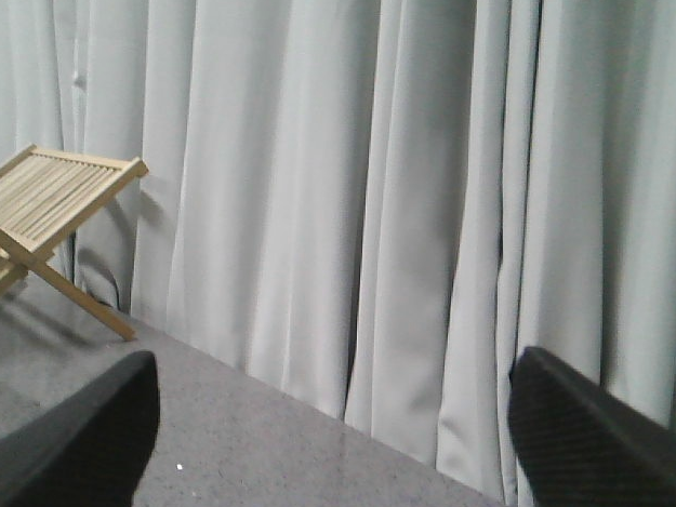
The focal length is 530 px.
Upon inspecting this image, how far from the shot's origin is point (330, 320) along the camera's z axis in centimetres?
63.7

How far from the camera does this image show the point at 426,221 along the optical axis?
1.807 feet

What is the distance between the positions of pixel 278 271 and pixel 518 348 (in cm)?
35.4

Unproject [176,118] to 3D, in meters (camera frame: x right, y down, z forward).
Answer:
(-0.243, -0.204, 0.800)

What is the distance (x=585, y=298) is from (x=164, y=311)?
64.3 cm

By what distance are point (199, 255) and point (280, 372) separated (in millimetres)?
214

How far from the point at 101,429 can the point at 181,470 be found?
464mm

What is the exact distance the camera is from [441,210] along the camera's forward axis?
1.822 feet

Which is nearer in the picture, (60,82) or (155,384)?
(155,384)

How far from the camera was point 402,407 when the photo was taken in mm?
573

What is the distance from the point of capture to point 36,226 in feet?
2.595

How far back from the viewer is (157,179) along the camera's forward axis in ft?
2.751

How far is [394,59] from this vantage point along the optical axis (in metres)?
0.533

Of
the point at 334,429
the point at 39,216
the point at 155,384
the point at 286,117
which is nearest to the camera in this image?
the point at 155,384

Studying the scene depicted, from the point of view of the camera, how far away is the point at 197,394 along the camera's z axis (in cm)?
66.7

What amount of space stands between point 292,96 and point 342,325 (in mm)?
306

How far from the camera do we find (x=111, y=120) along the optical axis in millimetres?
915

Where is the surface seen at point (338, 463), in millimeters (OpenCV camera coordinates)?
(0, 212, 544)

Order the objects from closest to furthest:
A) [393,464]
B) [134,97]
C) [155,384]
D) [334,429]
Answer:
[155,384]
[393,464]
[334,429]
[134,97]

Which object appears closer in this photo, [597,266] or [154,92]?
[597,266]

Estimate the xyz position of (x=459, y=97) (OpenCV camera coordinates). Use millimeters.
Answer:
(125, -160, 541)

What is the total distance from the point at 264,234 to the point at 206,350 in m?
0.205

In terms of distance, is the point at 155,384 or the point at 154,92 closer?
the point at 155,384
